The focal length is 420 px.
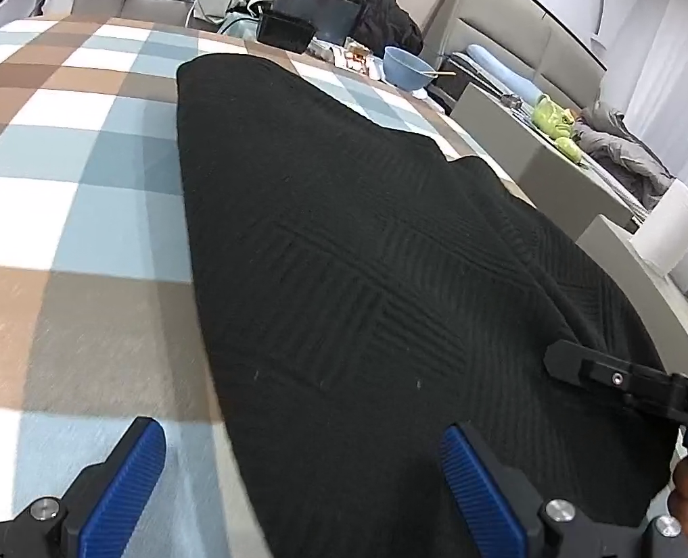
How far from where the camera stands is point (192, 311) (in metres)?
0.180

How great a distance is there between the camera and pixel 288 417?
0.129m

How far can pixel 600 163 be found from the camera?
2.346 m

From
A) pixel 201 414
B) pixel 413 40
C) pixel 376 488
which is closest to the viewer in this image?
pixel 376 488

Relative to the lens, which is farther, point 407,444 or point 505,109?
point 505,109

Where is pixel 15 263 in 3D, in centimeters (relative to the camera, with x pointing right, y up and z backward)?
(-15.1, 1.1, -14.9)

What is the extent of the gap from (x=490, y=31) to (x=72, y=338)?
3738mm

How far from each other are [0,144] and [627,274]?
2.066 feet

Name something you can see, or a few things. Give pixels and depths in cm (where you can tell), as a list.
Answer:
- blue bowl [410, 68]: 113.4 cm
- black knit garment [383, 267]
- white paper roll [674, 227]

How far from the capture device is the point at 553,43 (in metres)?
3.076

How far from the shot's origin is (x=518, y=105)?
1.133 metres

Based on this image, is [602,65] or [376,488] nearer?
[376,488]

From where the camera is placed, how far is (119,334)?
6.07 inches

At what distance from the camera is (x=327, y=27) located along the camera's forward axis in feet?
3.829

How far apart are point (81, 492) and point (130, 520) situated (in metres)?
0.015

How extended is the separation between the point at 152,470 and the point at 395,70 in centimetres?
127.0

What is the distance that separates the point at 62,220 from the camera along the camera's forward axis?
18.1cm

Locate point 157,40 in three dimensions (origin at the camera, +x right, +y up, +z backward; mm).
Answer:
(-236, 326, -449)
